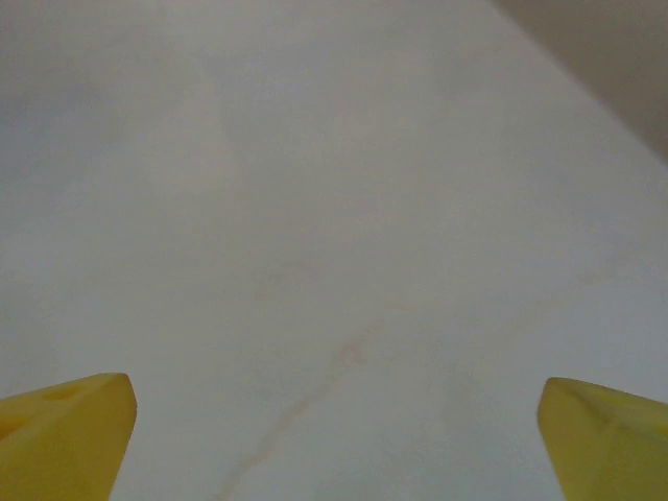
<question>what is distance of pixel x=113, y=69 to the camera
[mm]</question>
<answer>267</answer>
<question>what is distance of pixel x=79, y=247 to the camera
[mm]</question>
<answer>191</answer>
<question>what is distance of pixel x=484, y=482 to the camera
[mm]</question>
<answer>140</answer>
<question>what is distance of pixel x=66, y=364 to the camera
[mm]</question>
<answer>160</answer>
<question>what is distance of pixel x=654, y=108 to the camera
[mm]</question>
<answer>254</answer>
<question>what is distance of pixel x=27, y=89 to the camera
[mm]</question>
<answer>255</answer>
